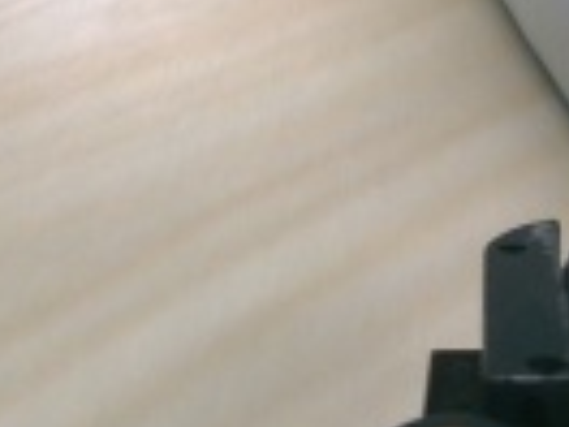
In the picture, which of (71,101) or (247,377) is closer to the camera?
(247,377)

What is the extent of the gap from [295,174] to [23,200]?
0.05m

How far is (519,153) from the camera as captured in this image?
17.4 cm

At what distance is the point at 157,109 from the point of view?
195mm

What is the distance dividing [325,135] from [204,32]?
3.8 cm

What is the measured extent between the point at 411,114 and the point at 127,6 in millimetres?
67

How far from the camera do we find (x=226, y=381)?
0.529 ft

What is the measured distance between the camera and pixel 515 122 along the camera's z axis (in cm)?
17.8

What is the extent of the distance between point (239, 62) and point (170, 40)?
1.6cm

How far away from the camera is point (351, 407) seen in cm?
15.5

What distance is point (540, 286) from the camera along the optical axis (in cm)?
9.2

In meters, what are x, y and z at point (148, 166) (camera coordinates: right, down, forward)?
(-0.024, -0.009, 0.188)

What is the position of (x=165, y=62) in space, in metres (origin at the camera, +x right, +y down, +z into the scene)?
(-0.022, -0.030, 0.201)

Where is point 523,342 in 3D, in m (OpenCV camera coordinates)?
(0.021, 0.012, 0.081)

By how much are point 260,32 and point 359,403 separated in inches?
3.33

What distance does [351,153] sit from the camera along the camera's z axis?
0.594 ft

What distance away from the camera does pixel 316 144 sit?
18.4 cm

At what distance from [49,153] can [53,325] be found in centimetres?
3.7

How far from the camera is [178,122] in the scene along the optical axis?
7.56 inches
